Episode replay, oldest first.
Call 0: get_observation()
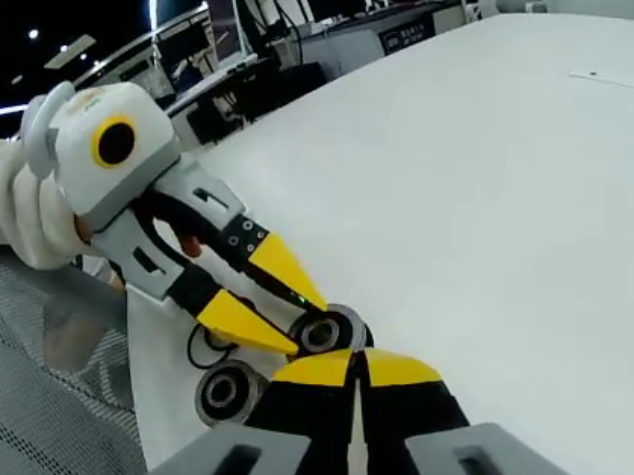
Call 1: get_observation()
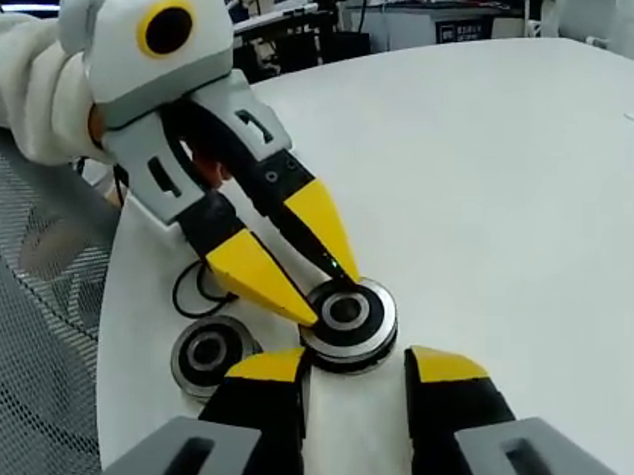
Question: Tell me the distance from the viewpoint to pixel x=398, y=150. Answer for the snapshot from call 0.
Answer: Approximately 29.5 centimetres.

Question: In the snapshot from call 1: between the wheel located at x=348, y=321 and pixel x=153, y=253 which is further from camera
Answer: Pixel x=153, y=253 lies farther out.

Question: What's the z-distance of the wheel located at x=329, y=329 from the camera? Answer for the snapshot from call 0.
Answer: It's 15.6 centimetres away.

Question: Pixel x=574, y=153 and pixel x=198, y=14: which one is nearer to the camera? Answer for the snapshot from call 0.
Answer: Should be pixel x=574, y=153.

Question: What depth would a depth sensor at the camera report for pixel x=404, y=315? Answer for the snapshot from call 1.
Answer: 14.5 centimetres.

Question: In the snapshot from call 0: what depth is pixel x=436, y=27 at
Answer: Roughly 179.3 centimetres.

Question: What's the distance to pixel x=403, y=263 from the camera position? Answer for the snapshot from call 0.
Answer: 19.1 centimetres from the camera.

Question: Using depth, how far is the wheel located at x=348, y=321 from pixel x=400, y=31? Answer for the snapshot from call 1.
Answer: About 232.4 centimetres apart.

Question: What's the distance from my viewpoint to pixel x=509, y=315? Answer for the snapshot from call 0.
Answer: Approximately 13.5 centimetres.

